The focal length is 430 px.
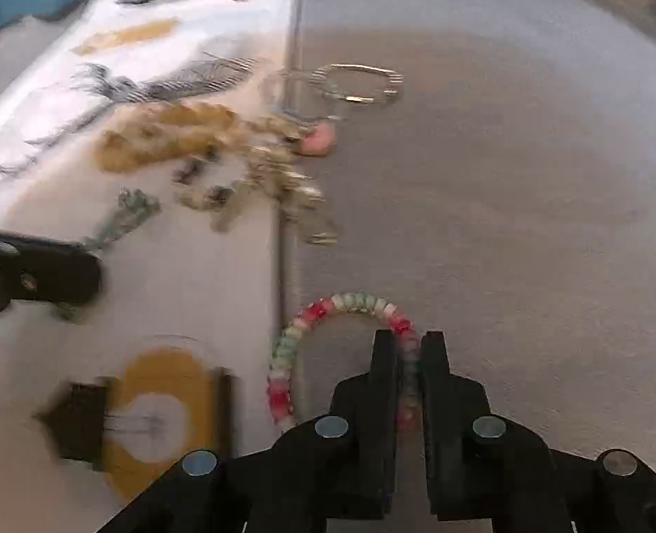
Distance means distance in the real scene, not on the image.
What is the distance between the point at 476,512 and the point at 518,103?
0.743 feet

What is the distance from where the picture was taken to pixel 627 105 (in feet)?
0.70

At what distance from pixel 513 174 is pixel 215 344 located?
0.478 feet

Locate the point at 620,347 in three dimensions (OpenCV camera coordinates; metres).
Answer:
(0.097, 0.030, 0.119)

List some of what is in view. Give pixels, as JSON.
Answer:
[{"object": "pink-and-mint beaded bracelet", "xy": [335, 335]}]

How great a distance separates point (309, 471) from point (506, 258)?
0.11m

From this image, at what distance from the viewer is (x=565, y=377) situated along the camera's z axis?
117 mm

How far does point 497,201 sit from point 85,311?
0.18 meters

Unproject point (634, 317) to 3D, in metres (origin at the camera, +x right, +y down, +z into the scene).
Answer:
(0.109, 0.021, 0.125)

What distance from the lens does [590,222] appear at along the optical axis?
156mm

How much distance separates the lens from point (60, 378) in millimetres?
133

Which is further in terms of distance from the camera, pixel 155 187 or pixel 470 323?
pixel 155 187

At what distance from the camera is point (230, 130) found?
0.22m

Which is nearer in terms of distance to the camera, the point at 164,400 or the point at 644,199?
the point at 164,400

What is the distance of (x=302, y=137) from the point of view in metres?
0.20

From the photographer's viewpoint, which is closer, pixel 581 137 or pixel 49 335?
pixel 49 335

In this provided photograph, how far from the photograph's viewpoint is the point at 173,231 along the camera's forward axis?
0.570 feet

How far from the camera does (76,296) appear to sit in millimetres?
143
